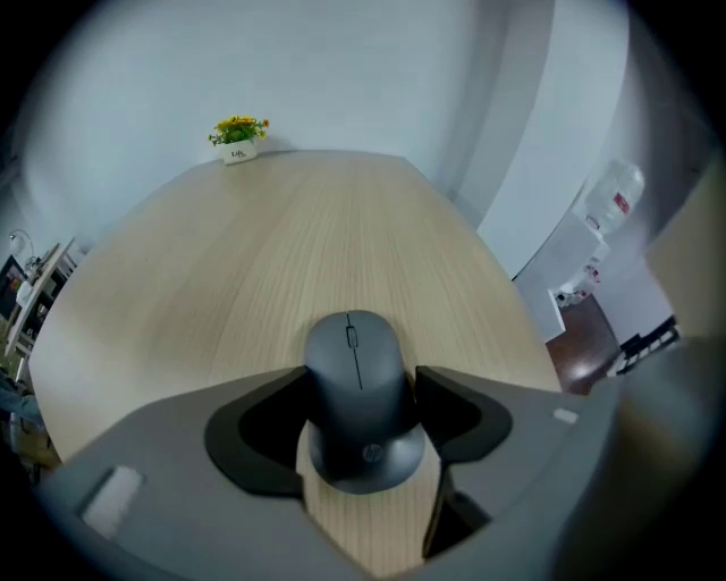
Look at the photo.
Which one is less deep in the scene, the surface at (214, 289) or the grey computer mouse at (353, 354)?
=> the grey computer mouse at (353, 354)
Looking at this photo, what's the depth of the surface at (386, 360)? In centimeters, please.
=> approximately 9.8 centimeters
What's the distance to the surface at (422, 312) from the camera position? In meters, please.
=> approximately 0.140 meters
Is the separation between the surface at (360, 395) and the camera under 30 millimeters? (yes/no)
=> no
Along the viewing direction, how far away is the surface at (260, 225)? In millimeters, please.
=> approximately 197 millimeters
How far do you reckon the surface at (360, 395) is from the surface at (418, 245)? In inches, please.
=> approximately 6.9 inches
